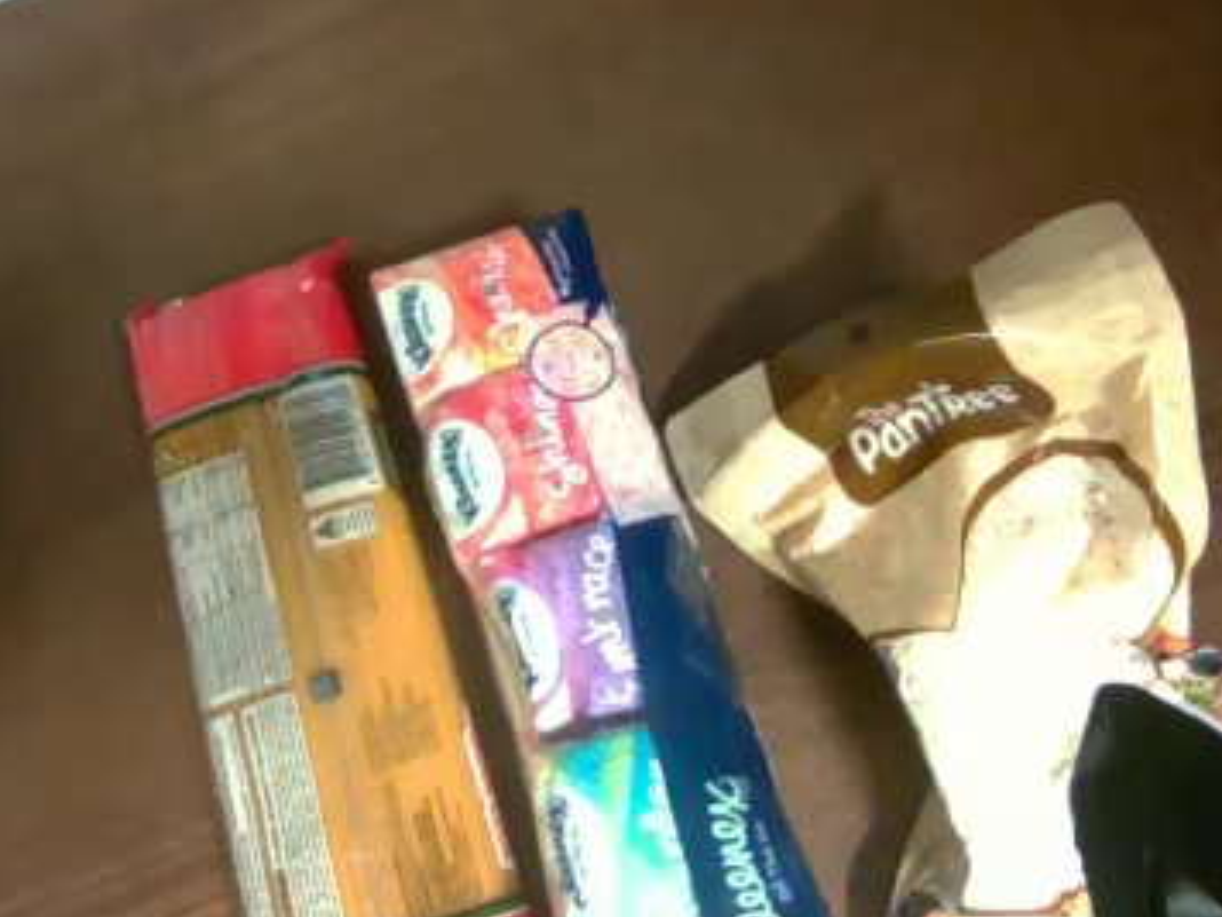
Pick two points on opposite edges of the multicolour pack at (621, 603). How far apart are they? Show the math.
Actual size ~ 6.4 cm
Edge pixels: (492, 649), (706, 574)
Size in pixels = sqrt((706 - 492)**2 + (649 - 574)**2) = 227 px
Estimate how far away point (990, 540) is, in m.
0.311
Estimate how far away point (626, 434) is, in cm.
33.2
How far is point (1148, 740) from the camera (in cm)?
8.4
